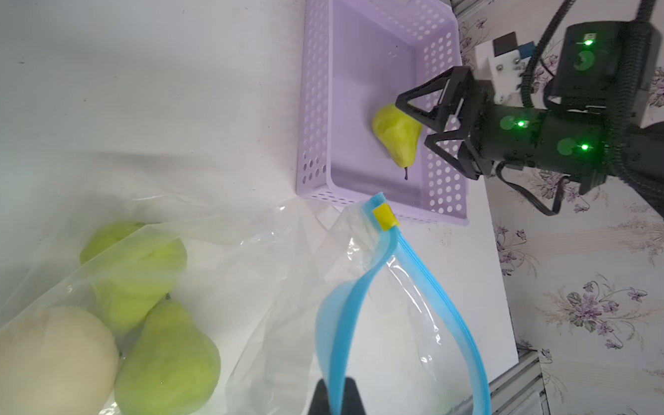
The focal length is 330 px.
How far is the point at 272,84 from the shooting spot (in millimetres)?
420

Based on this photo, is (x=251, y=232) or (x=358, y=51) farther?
(x=358, y=51)

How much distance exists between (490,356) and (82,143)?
65.7 cm

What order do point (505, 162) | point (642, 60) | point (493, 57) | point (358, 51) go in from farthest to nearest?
1. point (358, 51)
2. point (493, 57)
3. point (505, 162)
4. point (642, 60)

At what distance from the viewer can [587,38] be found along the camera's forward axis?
28.1cm

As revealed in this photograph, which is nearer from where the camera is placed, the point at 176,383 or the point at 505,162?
the point at 176,383

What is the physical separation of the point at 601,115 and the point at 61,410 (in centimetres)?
45.5

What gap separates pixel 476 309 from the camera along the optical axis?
0.593 metres

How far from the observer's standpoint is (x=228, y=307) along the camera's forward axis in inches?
13.61

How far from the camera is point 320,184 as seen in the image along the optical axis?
0.367 meters

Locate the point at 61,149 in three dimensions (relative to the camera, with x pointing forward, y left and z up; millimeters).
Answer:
(288, 228, 46)

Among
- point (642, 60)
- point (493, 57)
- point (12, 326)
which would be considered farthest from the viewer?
point (493, 57)

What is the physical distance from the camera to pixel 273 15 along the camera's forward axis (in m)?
0.438

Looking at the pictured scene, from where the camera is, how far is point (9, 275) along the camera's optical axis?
257 mm

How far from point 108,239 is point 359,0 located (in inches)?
18.19

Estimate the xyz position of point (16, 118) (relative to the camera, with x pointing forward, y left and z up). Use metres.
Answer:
(0.275, 0.254, 0.068)

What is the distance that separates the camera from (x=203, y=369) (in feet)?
0.883

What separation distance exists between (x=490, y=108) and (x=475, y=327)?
387 millimetres

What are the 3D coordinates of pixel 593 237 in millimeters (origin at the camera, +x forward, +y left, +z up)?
(611, -487, -52)

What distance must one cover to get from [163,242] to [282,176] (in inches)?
5.93

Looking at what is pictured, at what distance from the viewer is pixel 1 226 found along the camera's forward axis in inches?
10.20

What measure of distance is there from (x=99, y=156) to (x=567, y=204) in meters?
0.748

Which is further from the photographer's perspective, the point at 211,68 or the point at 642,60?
the point at 211,68
